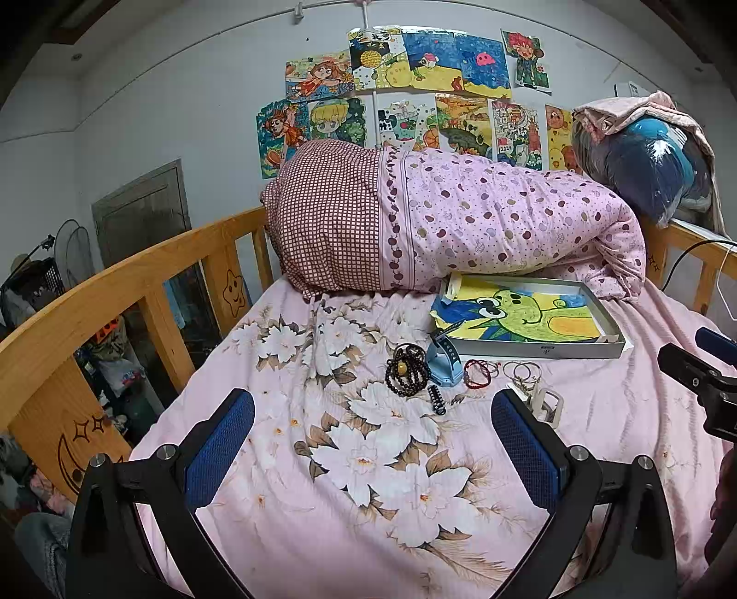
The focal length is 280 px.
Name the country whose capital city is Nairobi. Kenya
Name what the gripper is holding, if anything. Nothing
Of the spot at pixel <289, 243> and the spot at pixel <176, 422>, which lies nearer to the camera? spot at pixel <176, 422>
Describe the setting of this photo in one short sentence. It is a bedroom, with small items laid out on a bed with a pink floral sheet.
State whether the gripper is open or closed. Open
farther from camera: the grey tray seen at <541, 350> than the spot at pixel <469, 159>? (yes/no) no
